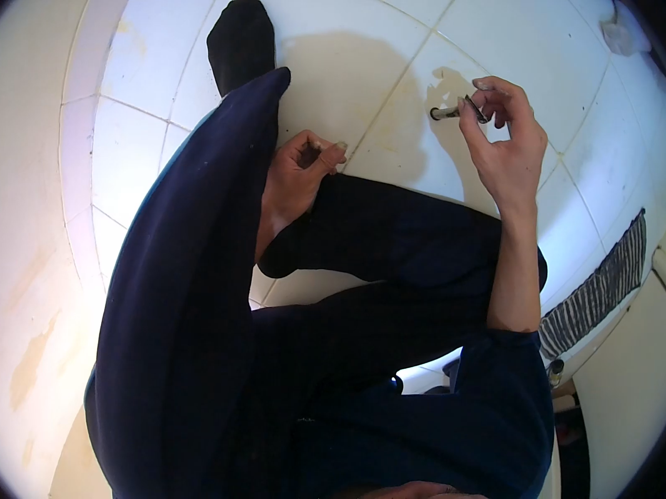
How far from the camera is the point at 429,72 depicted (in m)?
0.255

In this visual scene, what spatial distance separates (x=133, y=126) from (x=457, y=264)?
23.47 inches

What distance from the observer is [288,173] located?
0.269 m

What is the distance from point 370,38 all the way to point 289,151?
18.5 cm

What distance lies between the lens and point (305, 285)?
49.7 cm

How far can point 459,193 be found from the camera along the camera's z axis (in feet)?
1.150

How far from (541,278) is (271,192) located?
1.437 feet

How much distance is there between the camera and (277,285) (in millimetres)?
505

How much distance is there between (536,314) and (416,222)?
0.225 metres

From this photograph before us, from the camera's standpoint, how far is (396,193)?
13.97 inches

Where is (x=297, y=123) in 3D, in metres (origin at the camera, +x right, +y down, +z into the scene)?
(-0.047, -0.173, 0.318)

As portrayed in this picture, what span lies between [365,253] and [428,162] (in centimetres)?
16.2

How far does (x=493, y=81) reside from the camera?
15.1 centimetres

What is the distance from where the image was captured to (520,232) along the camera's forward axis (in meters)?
0.209

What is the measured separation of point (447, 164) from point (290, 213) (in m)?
0.234

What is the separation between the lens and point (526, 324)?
0.256 m

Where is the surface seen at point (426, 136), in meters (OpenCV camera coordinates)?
(0.130, -0.154, 0.308)

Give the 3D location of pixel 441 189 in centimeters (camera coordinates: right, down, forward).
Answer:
(16.3, -8.8, 34.9)
